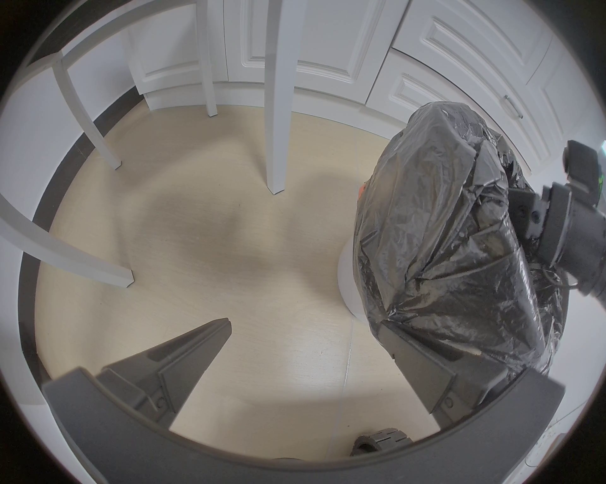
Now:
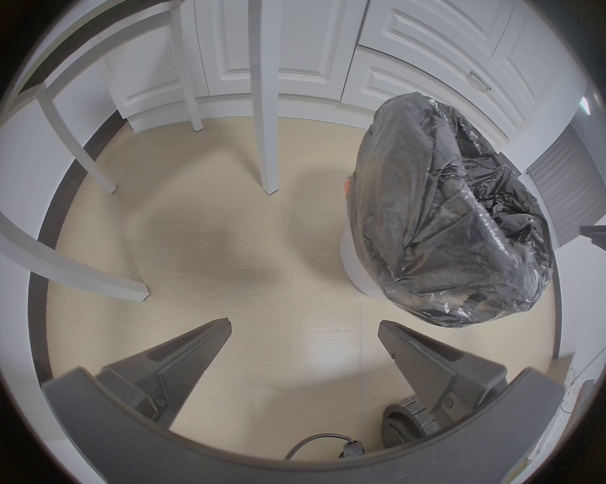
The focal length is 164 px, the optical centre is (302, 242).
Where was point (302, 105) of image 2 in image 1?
[323, 103]
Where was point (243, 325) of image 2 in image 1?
hidden
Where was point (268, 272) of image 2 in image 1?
[258, 279]
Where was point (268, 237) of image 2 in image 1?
[263, 241]
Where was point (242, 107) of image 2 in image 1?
[259, 97]
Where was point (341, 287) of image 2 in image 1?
[335, 307]
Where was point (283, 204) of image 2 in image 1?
[286, 207]
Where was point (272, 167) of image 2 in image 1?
[279, 166]
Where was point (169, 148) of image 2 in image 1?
[180, 130]
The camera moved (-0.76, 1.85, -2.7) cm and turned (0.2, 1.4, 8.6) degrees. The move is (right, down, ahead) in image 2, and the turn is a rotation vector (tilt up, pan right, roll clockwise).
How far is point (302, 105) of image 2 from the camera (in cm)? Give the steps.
Match in image 1: (323, 103)
Lens distortion: too large to triangulate
Depth by eye ≈ 42.3 cm
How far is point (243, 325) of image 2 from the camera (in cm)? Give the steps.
Match in image 1: hidden, so can't triangulate
Depth by eye ≈ 23.4 cm
